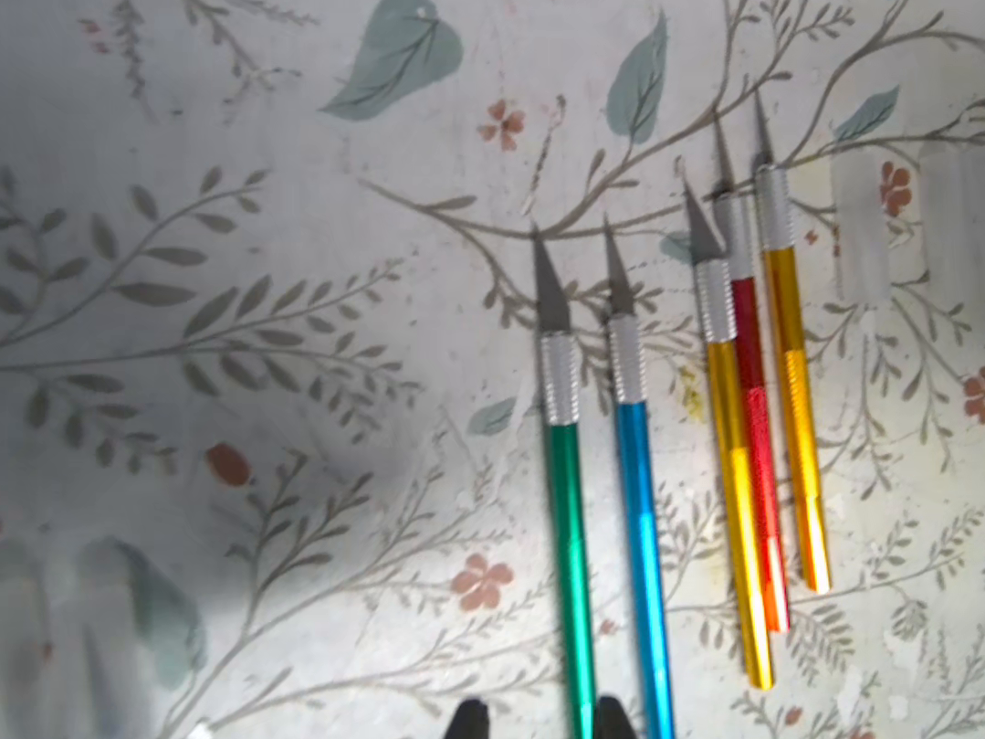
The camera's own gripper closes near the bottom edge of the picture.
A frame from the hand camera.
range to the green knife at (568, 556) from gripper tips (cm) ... 5.3
